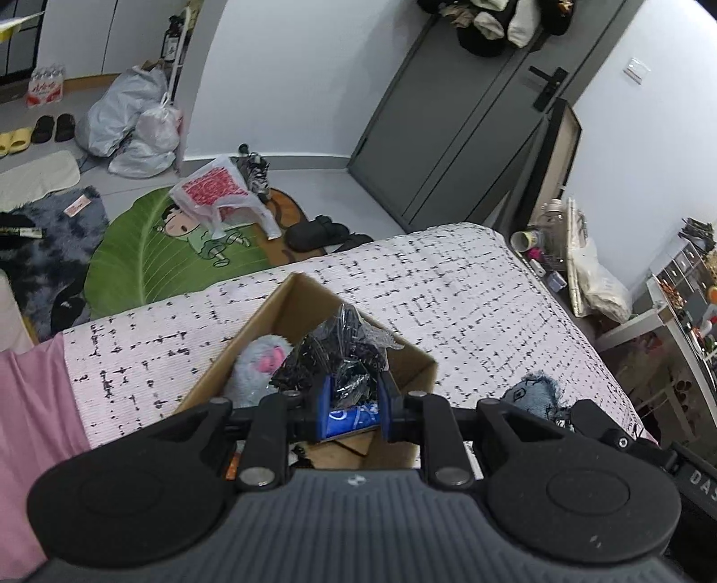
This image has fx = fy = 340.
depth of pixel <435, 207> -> About 56.2 inches.
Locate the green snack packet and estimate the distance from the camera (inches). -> Not in the image.
